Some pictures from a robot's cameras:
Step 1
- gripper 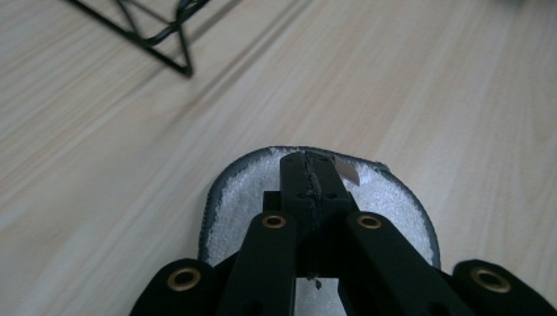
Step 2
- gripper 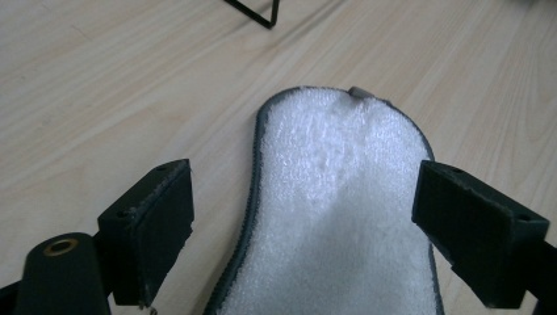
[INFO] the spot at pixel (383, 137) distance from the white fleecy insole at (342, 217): 5 centimetres
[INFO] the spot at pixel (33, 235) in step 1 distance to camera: 11 centimetres
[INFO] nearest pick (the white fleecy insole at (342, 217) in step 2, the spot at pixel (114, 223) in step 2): The spot at pixel (114, 223) in step 2
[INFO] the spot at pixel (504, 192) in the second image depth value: 16 centimetres
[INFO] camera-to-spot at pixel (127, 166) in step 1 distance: 13 centimetres
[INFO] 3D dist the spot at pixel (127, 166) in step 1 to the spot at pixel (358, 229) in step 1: 11 centimetres
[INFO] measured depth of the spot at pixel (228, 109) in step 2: 16 centimetres
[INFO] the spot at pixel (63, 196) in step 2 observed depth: 13 centimetres
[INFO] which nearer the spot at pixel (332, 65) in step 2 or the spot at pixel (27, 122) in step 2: The spot at pixel (27, 122) in step 2
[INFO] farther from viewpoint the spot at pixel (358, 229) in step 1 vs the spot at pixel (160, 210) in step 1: The spot at pixel (160, 210) in step 1
